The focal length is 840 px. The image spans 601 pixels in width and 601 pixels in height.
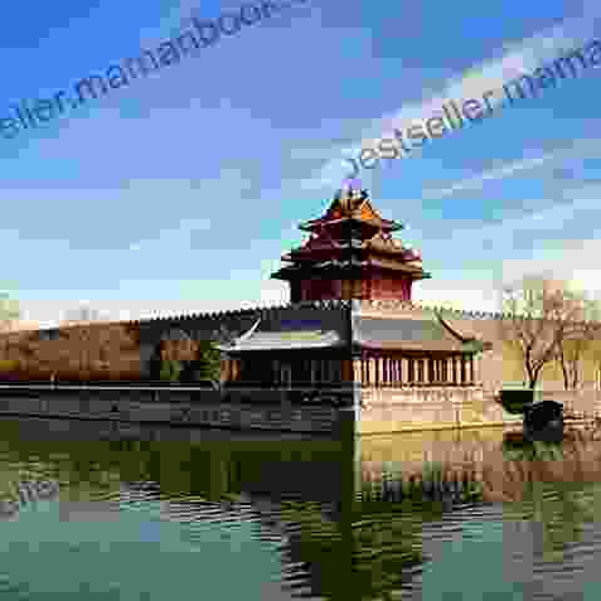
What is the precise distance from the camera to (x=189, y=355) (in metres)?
46.5

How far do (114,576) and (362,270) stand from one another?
38.3m

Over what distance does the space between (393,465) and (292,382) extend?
17638mm

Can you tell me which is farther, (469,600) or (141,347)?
(141,347)

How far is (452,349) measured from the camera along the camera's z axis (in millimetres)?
43849

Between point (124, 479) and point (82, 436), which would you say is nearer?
point (124, 479)

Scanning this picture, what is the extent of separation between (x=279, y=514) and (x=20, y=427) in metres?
28.1

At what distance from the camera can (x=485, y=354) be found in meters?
48.3

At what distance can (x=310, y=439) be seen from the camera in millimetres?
33305

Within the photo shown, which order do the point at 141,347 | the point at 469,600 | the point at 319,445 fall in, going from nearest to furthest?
the point at 469,600
the point at 319,445
the point at 141,347

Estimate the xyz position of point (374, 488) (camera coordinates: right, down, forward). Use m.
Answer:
(1.82, 4.59, 20.47)

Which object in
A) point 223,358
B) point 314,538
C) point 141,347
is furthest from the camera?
point 141,347

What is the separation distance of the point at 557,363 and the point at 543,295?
478 cm

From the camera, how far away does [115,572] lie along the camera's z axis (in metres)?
12.6

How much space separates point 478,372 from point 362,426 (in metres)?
15.9

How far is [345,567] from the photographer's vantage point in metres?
12.6

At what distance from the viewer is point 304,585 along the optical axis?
38.3 feet

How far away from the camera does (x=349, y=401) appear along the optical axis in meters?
34.3

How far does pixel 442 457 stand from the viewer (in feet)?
88.5

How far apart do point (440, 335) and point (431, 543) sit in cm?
3136

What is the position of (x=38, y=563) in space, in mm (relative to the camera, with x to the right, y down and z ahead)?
(-4070, 4100, 13280)

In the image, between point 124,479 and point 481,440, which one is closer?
point 124,479

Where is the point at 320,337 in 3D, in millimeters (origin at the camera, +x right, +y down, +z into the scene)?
(1026, 1849, 42345)
